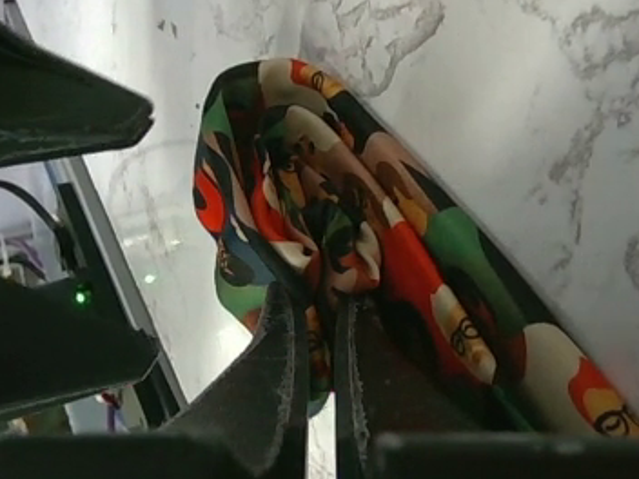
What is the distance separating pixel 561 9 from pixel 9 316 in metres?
0.175

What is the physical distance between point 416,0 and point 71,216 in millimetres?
399

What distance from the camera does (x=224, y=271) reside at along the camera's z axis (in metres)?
0.152

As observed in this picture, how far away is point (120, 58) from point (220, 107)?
0.174 meters

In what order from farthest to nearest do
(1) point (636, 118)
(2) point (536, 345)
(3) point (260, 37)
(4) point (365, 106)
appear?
(3) point (260, 37)
(4) point (365, 106)
(2) point (536, 345)
(1) point (636, 118)

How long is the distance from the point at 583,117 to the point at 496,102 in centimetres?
1.7

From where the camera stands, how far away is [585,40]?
0.090 meters

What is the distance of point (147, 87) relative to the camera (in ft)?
0.908

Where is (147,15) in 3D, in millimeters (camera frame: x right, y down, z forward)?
(-62, -81, 254)

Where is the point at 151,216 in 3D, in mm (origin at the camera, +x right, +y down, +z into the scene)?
(-75, -11, 321)

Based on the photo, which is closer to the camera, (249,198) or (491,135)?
(491,135)

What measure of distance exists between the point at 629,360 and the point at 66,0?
14.19 inches

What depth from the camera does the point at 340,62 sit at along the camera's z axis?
14.5 cm

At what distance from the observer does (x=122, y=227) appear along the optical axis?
38.3cm

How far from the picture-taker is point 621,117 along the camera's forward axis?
0.289 ft

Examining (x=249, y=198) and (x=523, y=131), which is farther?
(x=249, y=198)

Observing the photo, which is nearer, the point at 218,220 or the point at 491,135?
the point at 491,135

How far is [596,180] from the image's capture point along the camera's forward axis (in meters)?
0.095

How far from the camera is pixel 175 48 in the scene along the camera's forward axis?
0.236 meters

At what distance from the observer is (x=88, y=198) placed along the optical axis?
1.446ft

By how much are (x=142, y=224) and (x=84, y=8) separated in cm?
10.9

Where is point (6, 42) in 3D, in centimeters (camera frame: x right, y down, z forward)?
(-6.5, -4.1, 14.7)

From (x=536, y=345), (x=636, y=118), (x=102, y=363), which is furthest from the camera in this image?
(x=102, y=363)
